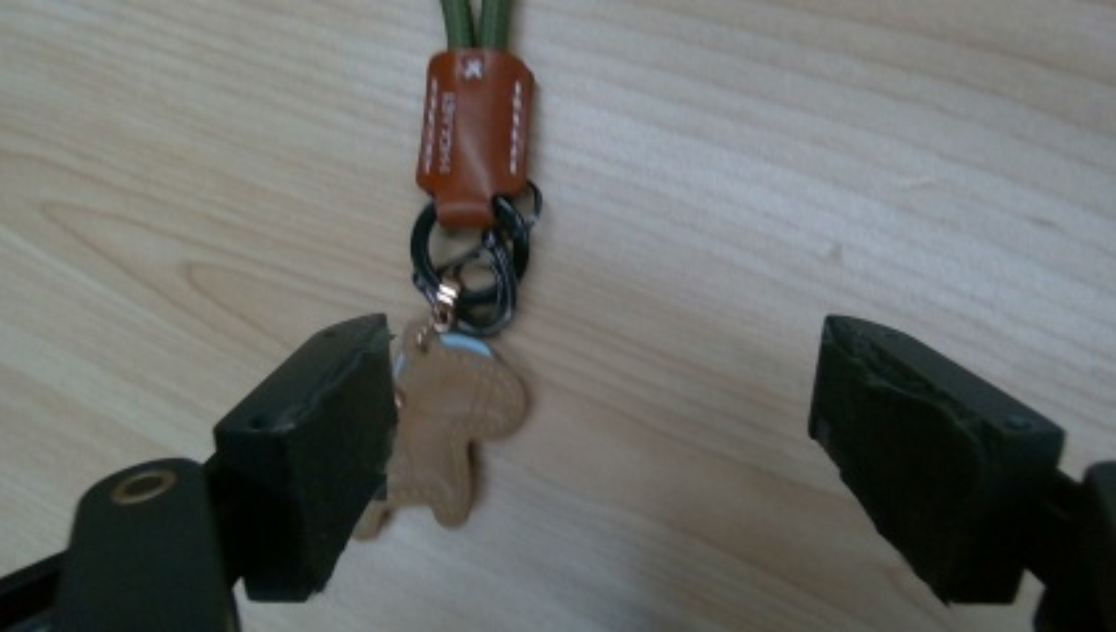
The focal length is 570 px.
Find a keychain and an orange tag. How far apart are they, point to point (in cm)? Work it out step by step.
Keychain: pixel (459, 388), depth ~ 13.5 cm
Orange tag: pixel (477, 80), depth ~ 12.7 cm
Offset in the image plane ~ 7.0 cm
Depth offset = 13.5 - 12.7 = 0.8 cm
Straight-line distance = sqrt(offset in the image plane**2 + depth offset**2) = sqrt(7.0**2 + 0.8**2) = 7.0 cm
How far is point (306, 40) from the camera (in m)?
0.15
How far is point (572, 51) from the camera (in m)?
0.14
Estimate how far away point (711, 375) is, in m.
0.13
